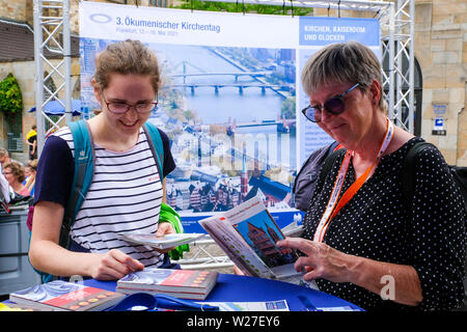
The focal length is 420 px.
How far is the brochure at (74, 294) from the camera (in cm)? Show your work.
Edges: (10, 294), (125, 296)
Actual size ≈ 36.1 cm
Size in pixels = √((125 - 10)² + (296 - 294)²) = 115 px
Depth = focal length × actual size / size in pixels = 420 × 36.1 / 115 = 131.8 cm
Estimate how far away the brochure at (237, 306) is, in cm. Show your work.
Edges: (197, 302), (287, 301)
Actual size ≈ 29.1 cm
Size in pixels = √((287 - 197)² + (302 - 301)²) = 90 px
Depth = focal length × actual size / size in pixels = 420 × 29.1 / 90 = 135.8 cm
